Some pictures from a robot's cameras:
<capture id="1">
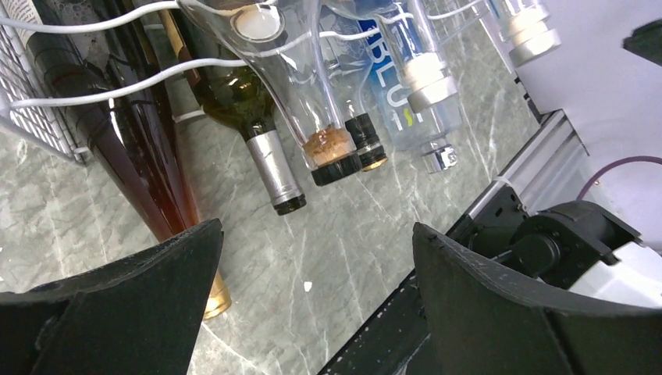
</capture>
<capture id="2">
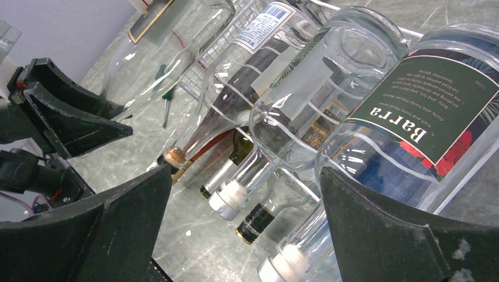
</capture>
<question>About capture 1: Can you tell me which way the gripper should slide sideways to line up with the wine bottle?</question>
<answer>Left</answer>
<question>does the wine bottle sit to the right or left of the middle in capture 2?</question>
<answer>Right</answer>
